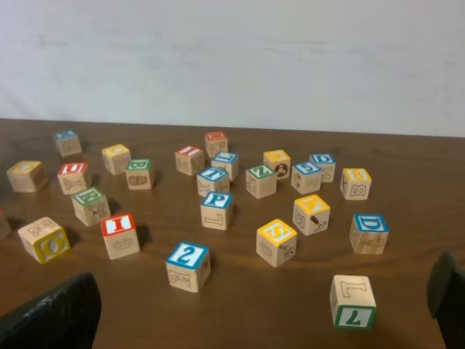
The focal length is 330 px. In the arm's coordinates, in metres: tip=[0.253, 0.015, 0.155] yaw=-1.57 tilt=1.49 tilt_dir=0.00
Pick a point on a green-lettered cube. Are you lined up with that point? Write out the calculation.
Green-lettered cube: at (351, 293)
Going straight down, the gripper lands: below the image
Error right in the image: about 0.072 m
Error up in the image: about 0.114 m
Image right, in the arm's axes = (cos(yaw), sin(yaw)) = (cos(-1.57), sin(-1.57)) = (0.001, -1.000)
Image up, in the arm's axes = (-sin(yaw), cos(yaw)) = (1.000, 0.001)
Move = error right * image right + error up * image up = 0.072 * (0.001, -1.000) + 0.114 * (1.000, 0.001) = (0.114, -0.072) m
Target = tip + move = (0.253, 0.015) + (0.114, -0.072) = (0.367, -0.057) m
Distance to move = sqrt(0.114^2 + (-0.072)^2) = 0.135 m
Lined up (within 0.02 m)? 0.135 >= 0.02, so no
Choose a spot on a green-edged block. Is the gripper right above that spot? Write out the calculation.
Green-edged block: at (356, 316)
Going straight down, the gripper lands: below the image
Error right in the image: about 0.076 m
Error up in the image: about 0.105 m
Image right, in the arm's axes = (cos(yaw), sin(yaw)) = (cos(-1.57), sin(-1.57)) = (0.001, -1.000)
Image up, in the arm's axes = (-sin(yaw), cos(yaw)) = (1.000, 0.001)
Move = error right * image right + error up * image up = 0.076 * (0.001, -1.000) + 0.105 * (1.000, 0.001) = (0.105, -0.076) m
Target = tip + move = (0.253, 0.015) + (0.105, -0.076) = (0.358, -0.061) m
Distance to move = sqrt(0.105^2 + (-0.076)^2) = 0.130 m
Lined up (within 0.02 m)? 0.130 >= 0.02, so no
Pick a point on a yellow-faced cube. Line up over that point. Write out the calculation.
Yellow-faced cube: at (275, 235)
Going straight down, the gripper lands: below the image
Error right in the image: about 0.015 m
Error up in the image: about 0.180 m
Image right, in the arm's axes = (cos(yaw), sin(yaw)) = (cos(-1.57), sin(-1.57)) = (0.001, -1.000)
Image up, in the arm's axes = (-sin(yaw), cos(yaw)) = (1.000, 0.001)
Move = error right * image right + error up * image up = 0.015 * (0.001, -1.000) + 0.180 * (1.000, 0.001) = (0.180, -0.015) m
Target = tip + move = (0.253, 0.015) + (0.180, -0.015) = (0.433, 0.000) m
Distance to move = sqrt(0.180^2 + (-0.015)^2) = 0.181 m
Lined up to begin with (within 0.02 m)? 0.181 >= 0.02, so no
